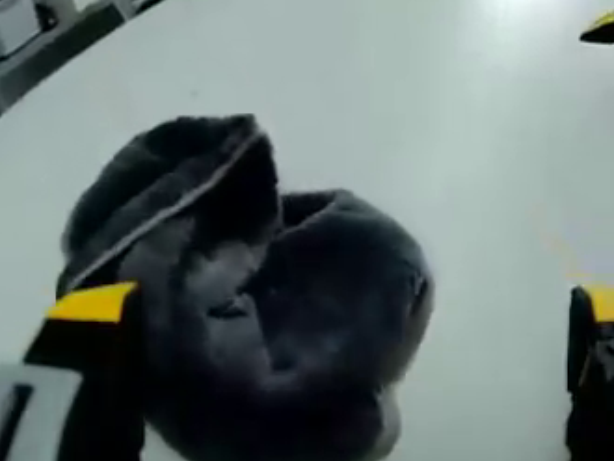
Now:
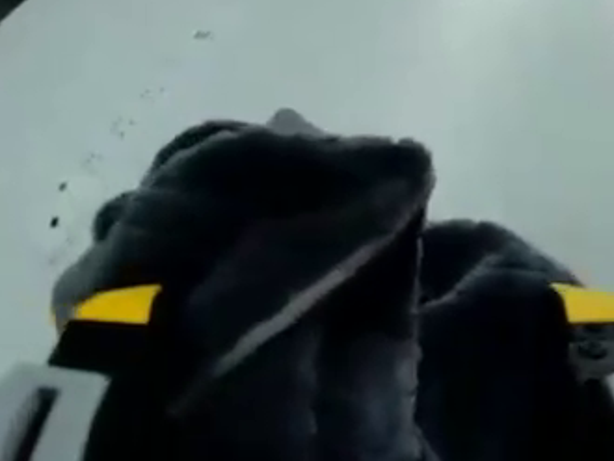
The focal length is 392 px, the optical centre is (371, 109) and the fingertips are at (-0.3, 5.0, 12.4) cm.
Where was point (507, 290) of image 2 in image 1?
[334, 222]
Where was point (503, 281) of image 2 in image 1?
[333, 217]
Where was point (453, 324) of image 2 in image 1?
[292, 241]
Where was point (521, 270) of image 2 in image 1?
[349, 212]
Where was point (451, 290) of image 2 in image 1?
[298, 224]
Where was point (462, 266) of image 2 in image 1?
[312, 212]
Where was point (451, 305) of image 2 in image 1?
[294, 231]
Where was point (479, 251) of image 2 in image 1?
[326, 203]
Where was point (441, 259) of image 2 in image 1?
[301, 210]
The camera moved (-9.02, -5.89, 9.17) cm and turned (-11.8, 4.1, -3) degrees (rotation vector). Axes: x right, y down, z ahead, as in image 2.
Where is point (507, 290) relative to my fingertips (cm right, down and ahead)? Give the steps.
In image 1: (334, 222)
Lens distortion: too large to triangulate
Depth by eye ≈ 13.9 cm
Right of the camera ≈ 5.5 cm
Down from the camera ≈ 7.3 cm
Offset = (right, down, depth) - fingertips = (5.5, 7.3, 13.9) - (-0.3, 5.0, 12.4) = (5.8, 2.3, 1.5) cm
Is that point where the fingertips would close? no
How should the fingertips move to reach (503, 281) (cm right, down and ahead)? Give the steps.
In image 1: (333, 217)
Lens distortion: too large to triangulate
Depth by eye ≈ 14.3 cm
Right of the camera ≈ 5.4 cm
Down from the camera ≈ 7.1 cm
Offset = (right, down, depth) - fingertips = (5.4, 7.1, 14.3) - (-0.3, 5.0, 12.4) = (5.7, 2.1, 1.9) cm
Is that point where the fingertips would close? no
